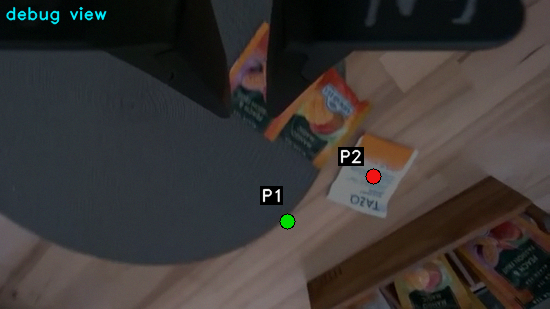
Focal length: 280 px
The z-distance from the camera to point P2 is 28.2 centimetres.
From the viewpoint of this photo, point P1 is 30.6 centimetres away.
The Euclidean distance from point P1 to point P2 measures 10.3 centimetres.
